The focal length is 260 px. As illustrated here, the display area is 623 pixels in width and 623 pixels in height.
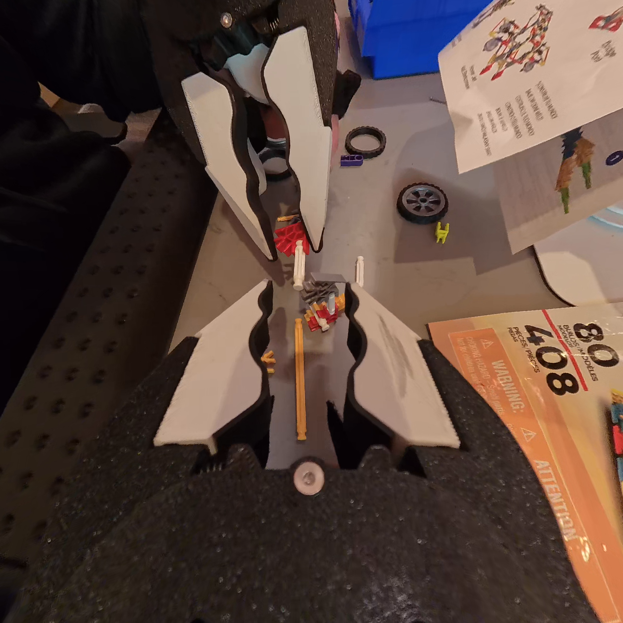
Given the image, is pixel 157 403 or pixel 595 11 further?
pixel 595 11

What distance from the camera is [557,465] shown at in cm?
14.8

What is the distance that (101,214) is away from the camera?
0.866ft

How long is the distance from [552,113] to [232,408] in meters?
0.16

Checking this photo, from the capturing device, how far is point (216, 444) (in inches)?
2.45

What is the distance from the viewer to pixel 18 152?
8.22 inches

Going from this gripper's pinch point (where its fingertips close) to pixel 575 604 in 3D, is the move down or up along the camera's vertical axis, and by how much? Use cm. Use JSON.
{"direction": "down", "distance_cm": 6.0}

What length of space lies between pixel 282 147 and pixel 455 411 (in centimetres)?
31.1

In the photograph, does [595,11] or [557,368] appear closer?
[595,11]

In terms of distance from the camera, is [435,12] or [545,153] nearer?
[545,153]

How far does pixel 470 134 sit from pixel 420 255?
0.11 metres

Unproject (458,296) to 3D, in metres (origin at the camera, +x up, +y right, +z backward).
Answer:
(0.012, 0.118, -0.210)

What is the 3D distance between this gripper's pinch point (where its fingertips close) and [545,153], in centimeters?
17.3

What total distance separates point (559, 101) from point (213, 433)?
0.17 metres

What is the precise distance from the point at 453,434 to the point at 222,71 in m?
0.21

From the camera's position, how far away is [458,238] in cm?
23.2

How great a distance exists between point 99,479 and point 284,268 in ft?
0.64

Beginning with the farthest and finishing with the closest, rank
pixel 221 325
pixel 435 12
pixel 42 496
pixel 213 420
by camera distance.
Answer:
1. pixel 435 12
2. pixel 42 496
3. pixel 221 325
4. pixel 213 420

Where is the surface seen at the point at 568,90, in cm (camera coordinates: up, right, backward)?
(8.9, 10.4, -10.5)

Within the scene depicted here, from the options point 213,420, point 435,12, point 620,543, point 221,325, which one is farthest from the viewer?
point 435,12

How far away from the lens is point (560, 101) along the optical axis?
4.17 inches

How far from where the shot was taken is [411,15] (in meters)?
0.28

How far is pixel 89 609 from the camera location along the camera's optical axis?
3.7cm

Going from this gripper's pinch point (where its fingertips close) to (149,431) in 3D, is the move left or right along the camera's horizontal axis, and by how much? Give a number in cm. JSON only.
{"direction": "left", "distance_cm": 4.0}

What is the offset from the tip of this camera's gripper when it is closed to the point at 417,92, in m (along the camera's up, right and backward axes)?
(0.253, 0.129, -0.168)

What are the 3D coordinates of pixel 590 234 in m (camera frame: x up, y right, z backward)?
(0.065, 0.233, -0.219)

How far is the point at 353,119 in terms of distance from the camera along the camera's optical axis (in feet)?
1.01
